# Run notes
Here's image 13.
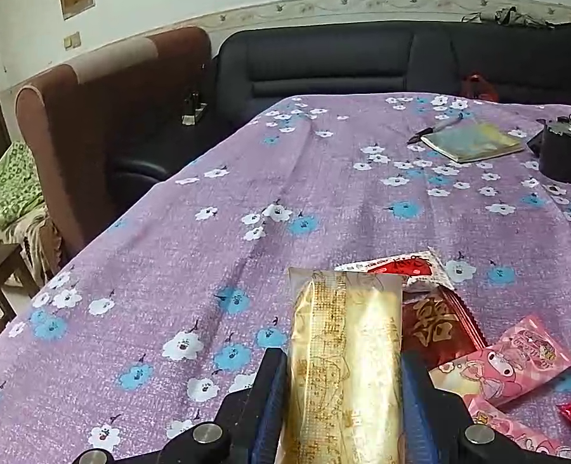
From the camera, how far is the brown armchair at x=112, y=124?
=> ~1.272 m
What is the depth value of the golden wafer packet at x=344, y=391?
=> ~0.107 m
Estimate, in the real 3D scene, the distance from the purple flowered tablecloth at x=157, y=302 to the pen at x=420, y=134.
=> ~0.371 m
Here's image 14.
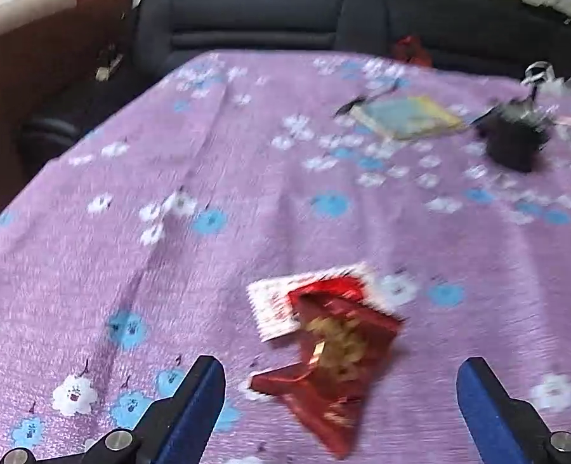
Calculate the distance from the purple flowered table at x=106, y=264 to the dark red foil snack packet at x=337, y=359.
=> ~0.161 m
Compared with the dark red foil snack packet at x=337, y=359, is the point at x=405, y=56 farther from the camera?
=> yep
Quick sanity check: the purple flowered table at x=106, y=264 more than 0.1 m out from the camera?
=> yep
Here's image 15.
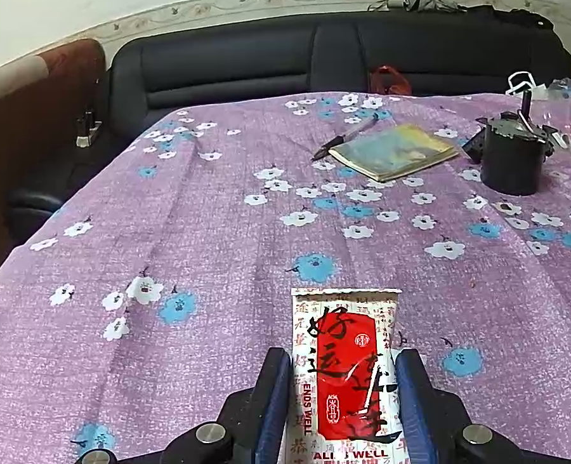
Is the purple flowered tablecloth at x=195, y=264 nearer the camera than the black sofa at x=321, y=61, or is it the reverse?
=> the purple flowered tablecloth
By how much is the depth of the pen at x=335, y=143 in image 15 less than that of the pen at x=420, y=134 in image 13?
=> 0.063 m
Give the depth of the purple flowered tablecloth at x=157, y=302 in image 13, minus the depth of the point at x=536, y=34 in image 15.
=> -0.859 m
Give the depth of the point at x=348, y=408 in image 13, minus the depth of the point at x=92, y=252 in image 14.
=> -0.138 m
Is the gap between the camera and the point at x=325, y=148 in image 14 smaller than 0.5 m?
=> yep
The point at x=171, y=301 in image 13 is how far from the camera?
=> ~0.264 m
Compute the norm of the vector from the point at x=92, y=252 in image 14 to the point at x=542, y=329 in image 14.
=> ~0.291 m
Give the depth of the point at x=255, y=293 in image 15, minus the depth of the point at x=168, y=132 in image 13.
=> -1.209 m
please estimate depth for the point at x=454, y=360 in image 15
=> ~0.171 m
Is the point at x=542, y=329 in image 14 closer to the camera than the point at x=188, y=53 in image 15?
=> yep
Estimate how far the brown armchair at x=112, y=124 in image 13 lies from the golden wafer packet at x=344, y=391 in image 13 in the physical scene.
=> ~1.401 m
